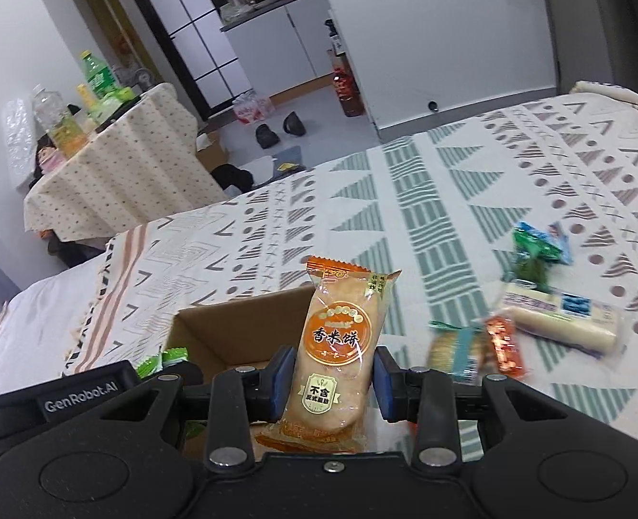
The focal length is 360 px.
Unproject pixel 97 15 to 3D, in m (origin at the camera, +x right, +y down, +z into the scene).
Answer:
(-2.011, -2.184, 2.158)

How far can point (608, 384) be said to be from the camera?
7.90 inches

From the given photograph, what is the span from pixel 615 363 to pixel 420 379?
0.813 feet

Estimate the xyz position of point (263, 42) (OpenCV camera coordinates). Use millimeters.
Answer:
(-420, -1579, 2241)

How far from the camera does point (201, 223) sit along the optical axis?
2.165 feet

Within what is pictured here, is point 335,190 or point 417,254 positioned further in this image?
point 335,190

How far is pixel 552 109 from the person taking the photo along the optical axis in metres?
0.474

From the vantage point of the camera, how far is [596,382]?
208 millimetres

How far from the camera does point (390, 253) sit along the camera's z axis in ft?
1.363

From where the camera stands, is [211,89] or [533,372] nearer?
[533,372]

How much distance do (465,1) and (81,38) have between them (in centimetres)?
177.6

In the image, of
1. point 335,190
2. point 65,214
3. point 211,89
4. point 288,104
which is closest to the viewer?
point 335,190

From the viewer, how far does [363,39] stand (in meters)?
1.281

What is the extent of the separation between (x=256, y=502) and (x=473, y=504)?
34 mm

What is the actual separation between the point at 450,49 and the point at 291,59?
4.765ft

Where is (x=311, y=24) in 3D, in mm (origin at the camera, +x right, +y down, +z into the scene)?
(-73, -1665, 2139)

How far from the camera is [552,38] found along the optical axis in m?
1.097

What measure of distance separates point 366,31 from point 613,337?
4.760 ft

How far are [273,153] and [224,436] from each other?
6.487 feet

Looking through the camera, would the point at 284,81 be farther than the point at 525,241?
Yes

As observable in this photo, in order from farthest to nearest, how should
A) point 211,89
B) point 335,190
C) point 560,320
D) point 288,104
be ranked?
point 211,89 → point 288,104 → point 335,190 → point 560,320

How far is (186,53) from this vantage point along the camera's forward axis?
2.680m

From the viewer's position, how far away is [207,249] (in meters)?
0.602
